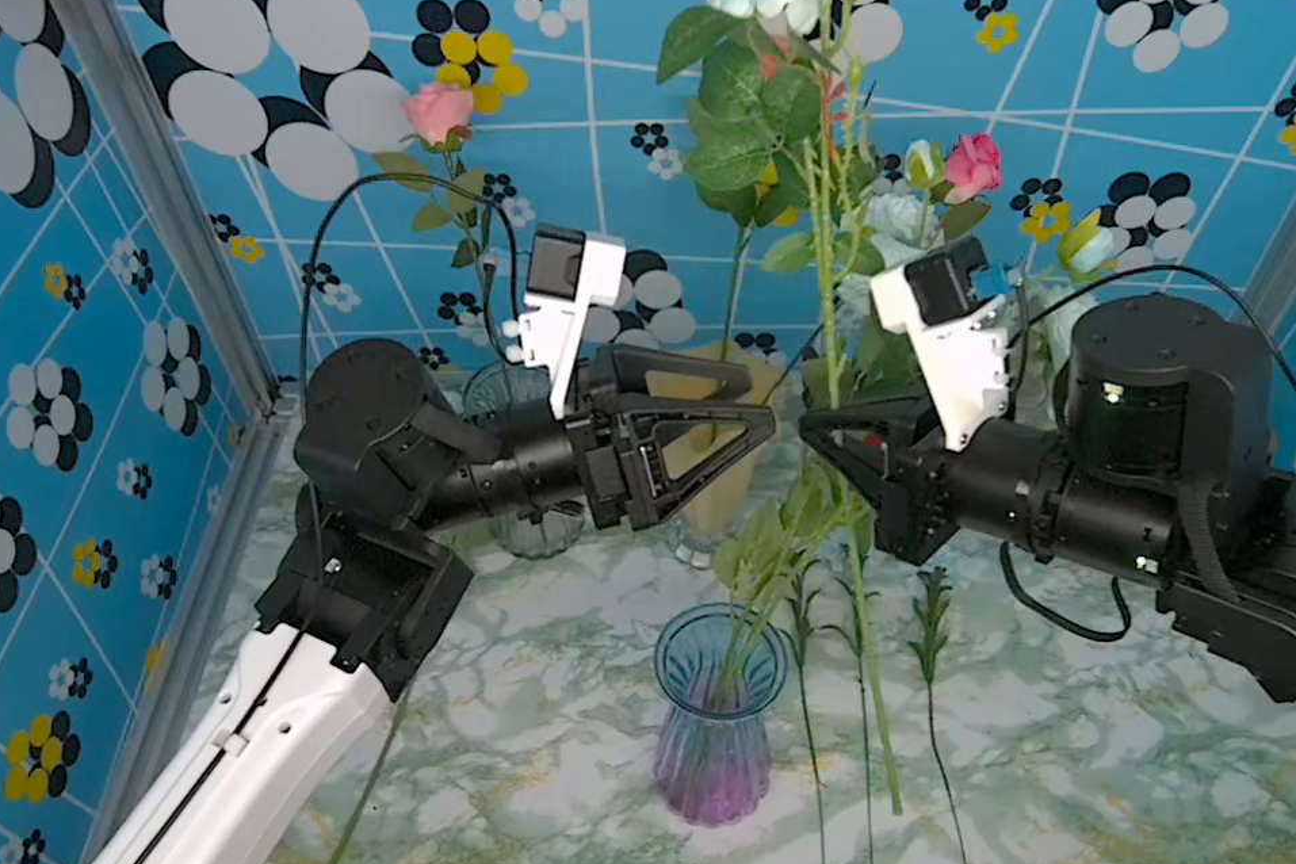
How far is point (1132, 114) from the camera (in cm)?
98.5
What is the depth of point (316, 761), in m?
0.467
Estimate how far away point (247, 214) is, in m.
1.078
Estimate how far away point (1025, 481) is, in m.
0.456
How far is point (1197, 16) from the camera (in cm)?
91.3
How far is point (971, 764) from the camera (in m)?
0.925
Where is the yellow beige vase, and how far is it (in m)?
(722, 509), 0.960 m
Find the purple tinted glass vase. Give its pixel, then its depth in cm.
(719, 668), 77.9 cm
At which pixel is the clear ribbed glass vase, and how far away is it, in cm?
(517, 390), 97.1 cm
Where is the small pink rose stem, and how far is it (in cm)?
(974, 164), 78.8 cm
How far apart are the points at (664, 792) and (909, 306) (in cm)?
55.8
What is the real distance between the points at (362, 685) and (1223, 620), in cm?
37.5
